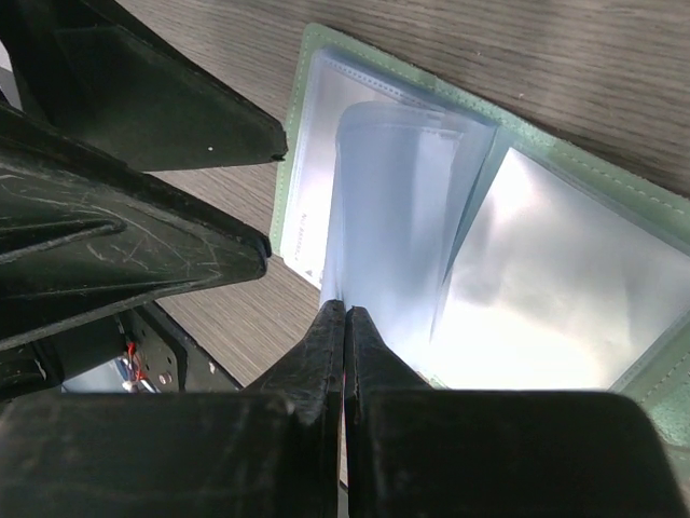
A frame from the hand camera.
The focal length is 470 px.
Give me the range from the camera to pixel [397, 438]. Use m. Format: JSON -> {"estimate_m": 0.032}
how far away is pixel [397, 438] from pixel [152, 69]
Use m. Format: JSON -> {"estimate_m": 0.141}
Give me the depth of pixel [129, 24]. Use m. Format: JSON -> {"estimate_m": 0.135}
Which one is more in the foreground, pixel [3, 149] or pixel [211, 214]? Format: JSON -> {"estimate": "pixel [3, 149]"}
So how far away from us is pixel [152, 69] in this picture? Use m. Format: JSON -> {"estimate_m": 0.139}
Which is further into the scene, pixel [685, 354] or pixel [70, 113]? Format: JSON -> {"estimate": "pixel [70, 113]"}
